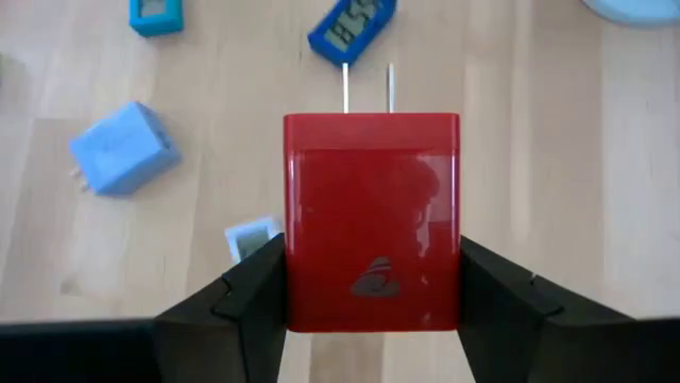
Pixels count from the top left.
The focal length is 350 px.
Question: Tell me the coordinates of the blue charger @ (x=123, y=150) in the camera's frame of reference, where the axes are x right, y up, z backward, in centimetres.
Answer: (-14.6, 2.7, -23.2)

